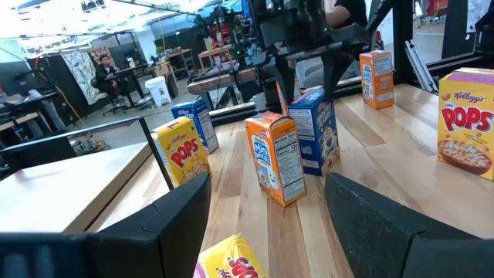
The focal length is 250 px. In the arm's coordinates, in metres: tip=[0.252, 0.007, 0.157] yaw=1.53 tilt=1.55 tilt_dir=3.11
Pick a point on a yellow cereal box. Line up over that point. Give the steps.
Yellow cereal box: pixel (465, 134)
Where the gripper would land: below the image
Error right in the image: about 0.242 m
Error up in the image: about 0.201 m
Image right, in the arm's axes = (cos(yaw), sin(yaw)) = (cos(1.53), sin(1.53)) = (0.041, 0.999)
Image up, in the arm's axes = (-sin(yaw), cos(yaw)) = (-0.999, 0.041)
Move = error right * image right + error up * image up = 0.242 * (0.041, 0.999) + 0.201 * (-0.999, 0.041) = (-0.191, 0.250) m
New position = tip + move = (0.252, 0.007) + (-0.191, 0.250) = (0.061, 0.257) m
Distance to move = sqrt((-0.191)^2 + 0.250^2) = 0.315 m
Lined up before the move (within 0.02 m)? 0.315 >= 0.02, so no
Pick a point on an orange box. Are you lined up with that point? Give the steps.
Orange box: pixel (270, 127)
Where the gripper would land: below the image
Error right in the image: about 0.005 m
Error up in the image: about 0.205 m
Image right, in the arm's axes = (cos(yaw), sin(yaw)) = (cos(1.53), sin(1.53)) = (0.041, 0.999)
Image up, in the arm's axes = (-sin(yaw), cos(yaw)) = (-0.999, 0.041)
Move = error right * image right + error up * image up = 0.005 * (0.041, 0.999) + 0.205 * (-0.999, 0.041) = (-0.205, 0.013) m
New position = tip + move = (0.252, 0.007) + (-0.205, 0.013) = (0.047, 0.020) m
Distance to move = sqrt((-0.205)^2 + 0.013^2) = 0.205 m
Lined up (within 0.02 m)? 0.205 >= 0.02, so no
